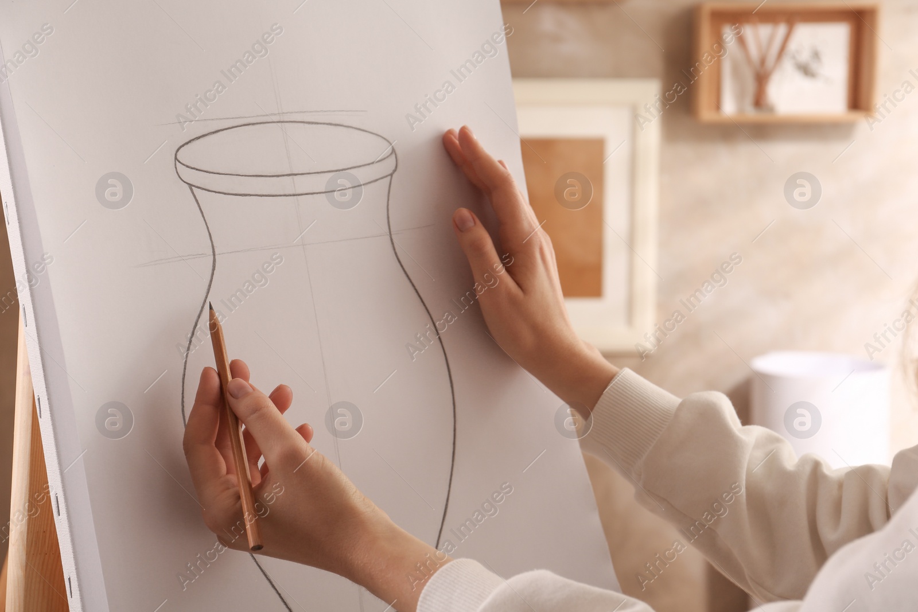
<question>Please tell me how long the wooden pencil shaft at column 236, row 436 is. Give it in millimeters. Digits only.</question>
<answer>150</answer>
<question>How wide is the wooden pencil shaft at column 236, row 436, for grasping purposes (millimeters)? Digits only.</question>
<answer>7</answer>
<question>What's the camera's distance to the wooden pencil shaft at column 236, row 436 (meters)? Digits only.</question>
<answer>0.541</answer>
